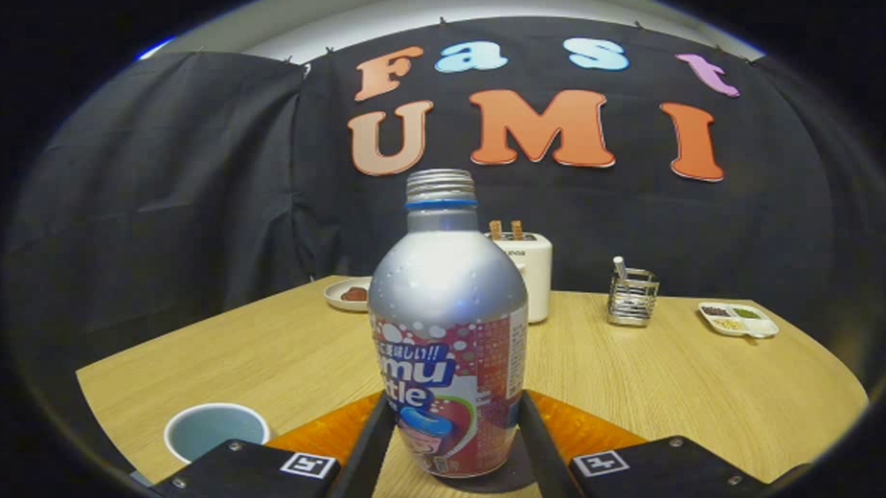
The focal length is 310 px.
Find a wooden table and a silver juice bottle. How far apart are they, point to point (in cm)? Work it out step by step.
Wooden table: pixel (688, 392), depth ≈ 28.9 cm
Silver juice bottle: pixel (449, 334), depth ≈ 10.4 cm
Gap in the image plane ≈ 33.1 cm
Depth gap = 28.9 − 10.4 = 18.5 cm
Straight-line distance = √(gap in the image plane² + depth gap²) = √(33.1² + 18.5²) = 37.9 cm
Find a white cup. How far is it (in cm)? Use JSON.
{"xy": [215, 428], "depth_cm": 15.4}
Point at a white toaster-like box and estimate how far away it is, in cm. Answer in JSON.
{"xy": [530, 270], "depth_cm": 49.6}
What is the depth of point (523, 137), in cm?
67.1
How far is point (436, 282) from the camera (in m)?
0.104
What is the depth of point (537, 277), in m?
0.502
